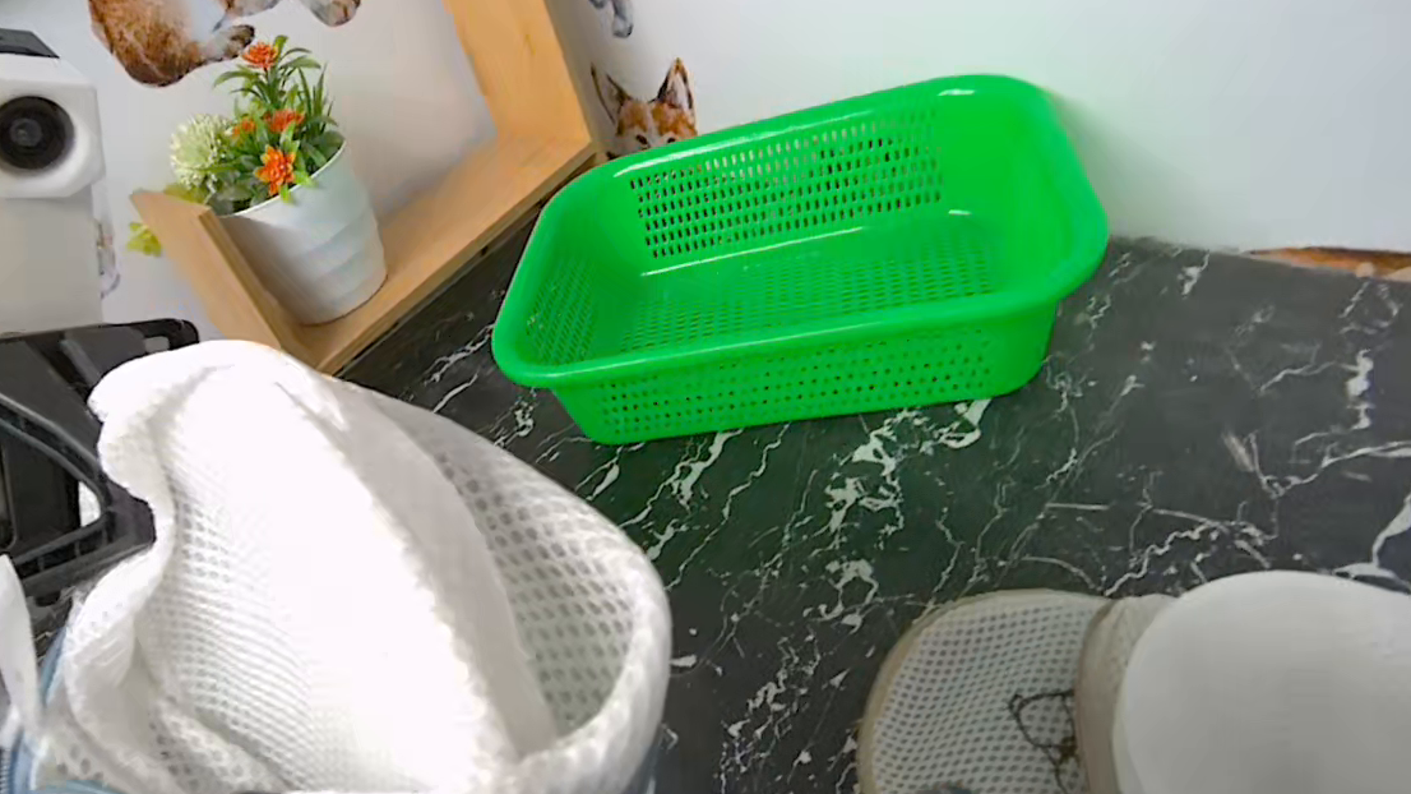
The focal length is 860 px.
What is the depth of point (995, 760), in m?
0.367
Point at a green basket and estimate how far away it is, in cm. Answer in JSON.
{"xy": [837, 258], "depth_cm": 68.8}
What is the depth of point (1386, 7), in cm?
46.2
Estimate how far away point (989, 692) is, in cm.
39.3
